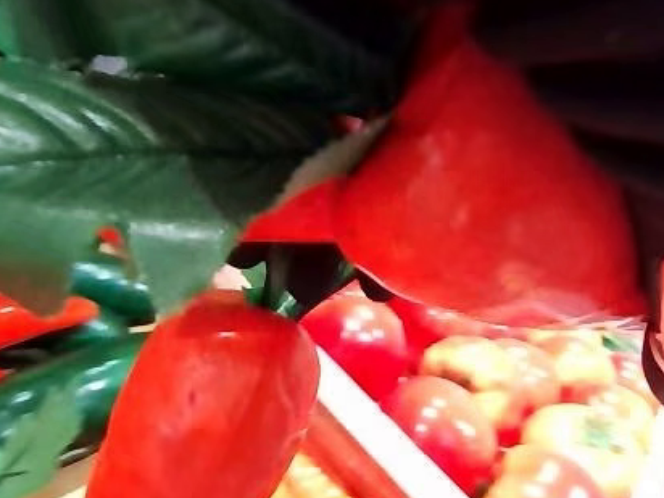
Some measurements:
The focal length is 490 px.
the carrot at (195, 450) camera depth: 4 in
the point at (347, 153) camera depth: 3 in
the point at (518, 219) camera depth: 3 in
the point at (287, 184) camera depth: 3 in
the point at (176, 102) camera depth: 3 in
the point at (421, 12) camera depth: 3 in
